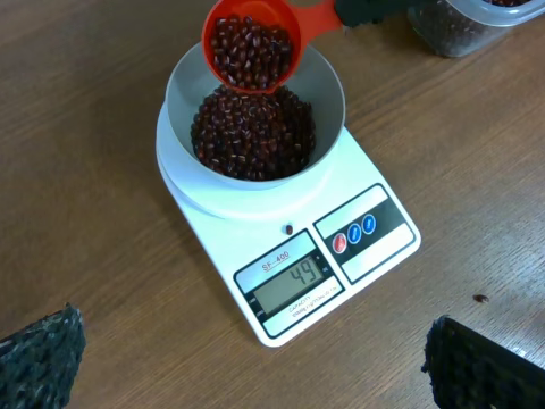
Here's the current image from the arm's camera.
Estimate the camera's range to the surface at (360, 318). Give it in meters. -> 0.291 metres or so.
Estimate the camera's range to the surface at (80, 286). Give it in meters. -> 0.279 metres or so.
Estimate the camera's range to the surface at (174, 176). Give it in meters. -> 0.273 metres or so.
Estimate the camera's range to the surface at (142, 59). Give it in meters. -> 0.349 metres or so.
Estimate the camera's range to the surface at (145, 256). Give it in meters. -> 0.291 metres or so.
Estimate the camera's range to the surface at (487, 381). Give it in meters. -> 0.077 metres or so.
